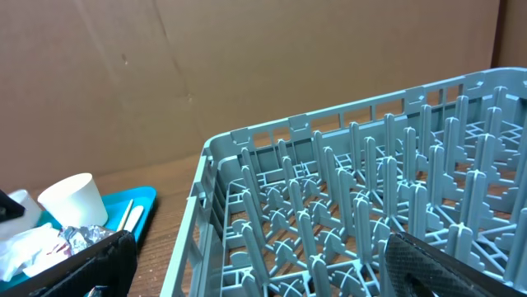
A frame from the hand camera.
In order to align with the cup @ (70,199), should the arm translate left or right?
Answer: left
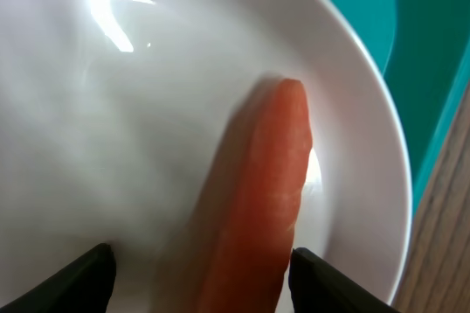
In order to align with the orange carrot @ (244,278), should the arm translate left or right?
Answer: right
